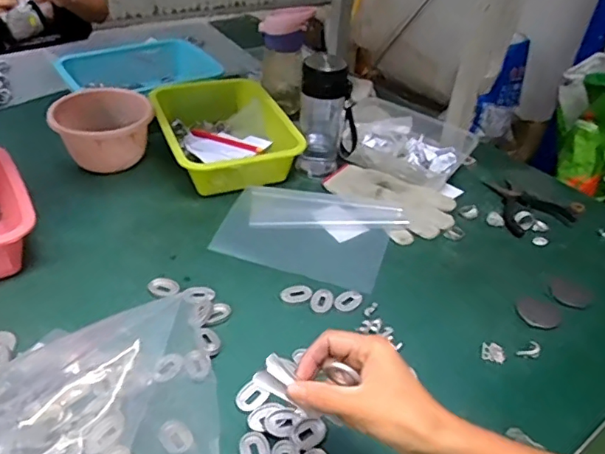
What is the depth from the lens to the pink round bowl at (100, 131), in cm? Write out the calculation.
Edge pixels: (46, 116), (154, 116)
Physical size across the line of sight ≈ 16.9 cm
Size in the image = 154 - 46 = 108 px
Focal length ≈ 530 px
Distance from the camera = focal length * physical size / size in the image = 530 * 16.9 / 108 = 82.9 cm
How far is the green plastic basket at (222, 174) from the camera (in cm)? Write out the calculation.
Edge pixels: (163, 137), (304, 137)
Physical size across the line of sight ≈ 22.9 cm
Size in the image = 304 - 163 = 141 px
Distance from the camera = focal length * physical size / size in the image = 530 * 22.9 / 141 = 86.1 cm
